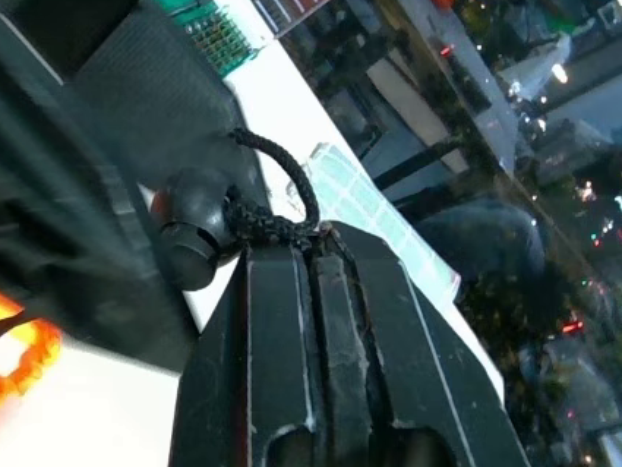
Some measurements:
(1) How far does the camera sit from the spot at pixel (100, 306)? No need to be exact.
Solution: 9cm
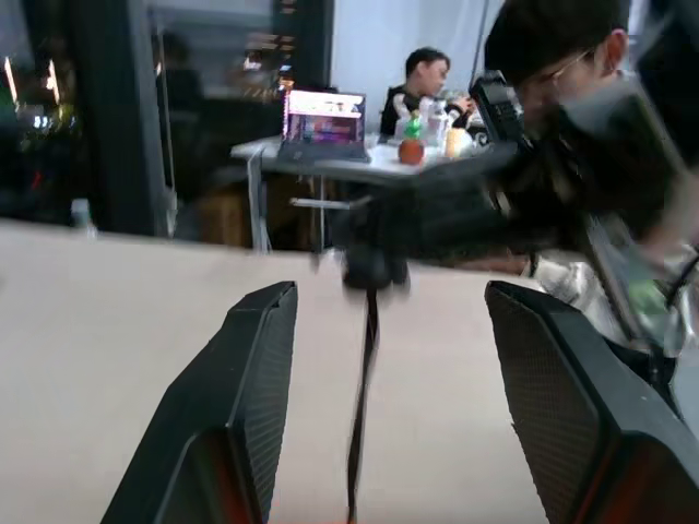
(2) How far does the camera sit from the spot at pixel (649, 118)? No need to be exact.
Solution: 12cm
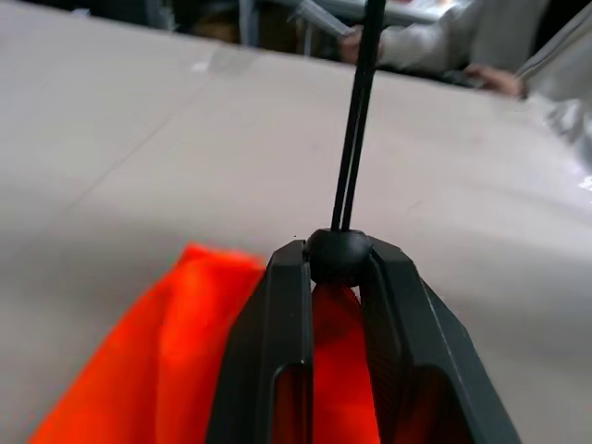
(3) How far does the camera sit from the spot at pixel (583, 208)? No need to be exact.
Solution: 30cm
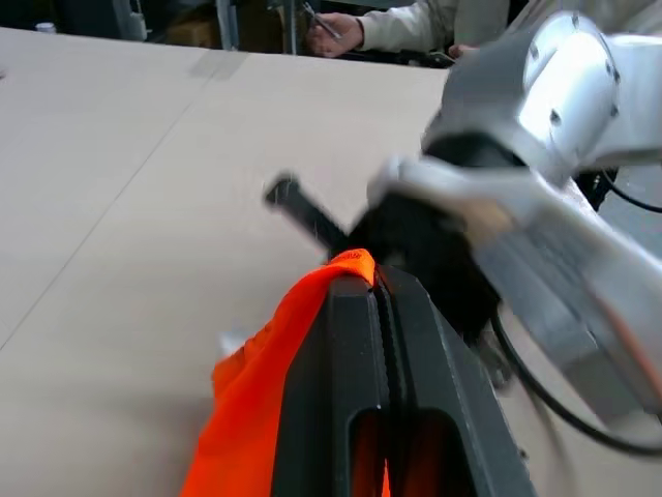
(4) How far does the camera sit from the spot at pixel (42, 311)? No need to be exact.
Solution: 23cm
